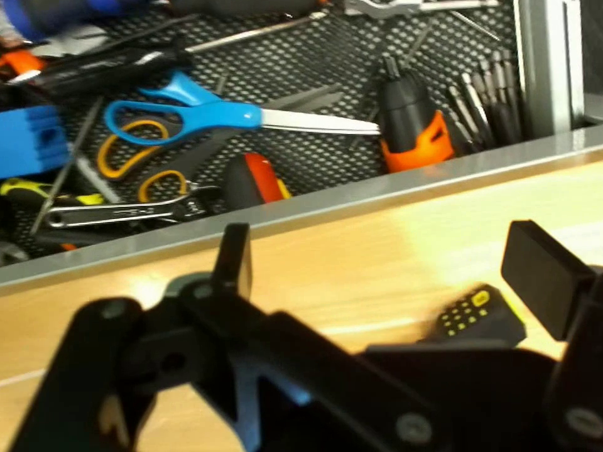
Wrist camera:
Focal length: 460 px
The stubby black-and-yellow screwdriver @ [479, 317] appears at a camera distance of 26.4 cm.
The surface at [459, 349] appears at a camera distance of 9.3 cm.
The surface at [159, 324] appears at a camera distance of 11.0 cm.
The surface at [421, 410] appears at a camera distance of 6.9 cm.
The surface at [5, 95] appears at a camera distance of 38.3 cm.
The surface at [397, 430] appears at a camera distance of 6.8 cm.
